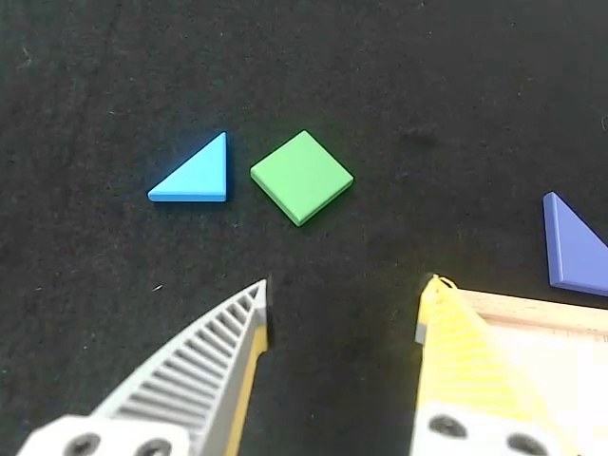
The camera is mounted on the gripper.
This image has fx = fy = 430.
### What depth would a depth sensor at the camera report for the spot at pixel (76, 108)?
Approx. 21.0 cm

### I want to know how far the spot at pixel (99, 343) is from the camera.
Approx. 17.3 cm

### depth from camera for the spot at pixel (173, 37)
Approx. 23.2 cm

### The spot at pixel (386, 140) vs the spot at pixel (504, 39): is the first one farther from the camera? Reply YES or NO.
NO

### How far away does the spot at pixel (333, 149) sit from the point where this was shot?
Approx. 21.6 cm

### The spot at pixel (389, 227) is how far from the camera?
Approx. 20.4 cm

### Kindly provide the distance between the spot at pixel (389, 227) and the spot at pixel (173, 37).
Approx. 15.2 cm

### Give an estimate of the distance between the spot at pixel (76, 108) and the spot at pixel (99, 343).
Approx. 11.3 cm

